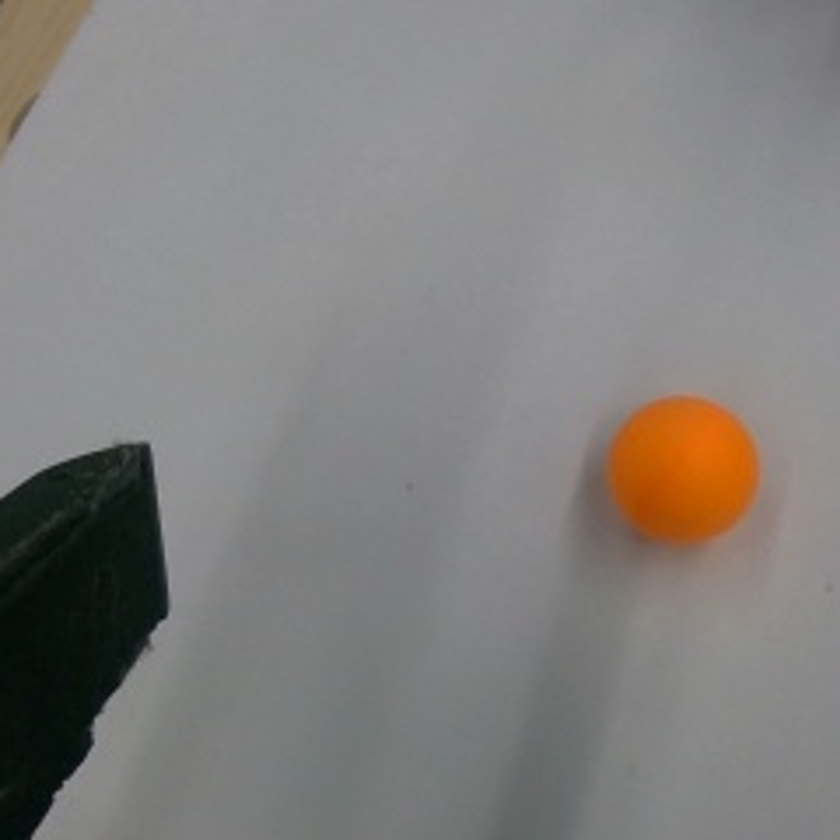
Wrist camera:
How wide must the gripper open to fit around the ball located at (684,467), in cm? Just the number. 3.9
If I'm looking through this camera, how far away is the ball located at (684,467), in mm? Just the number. 193
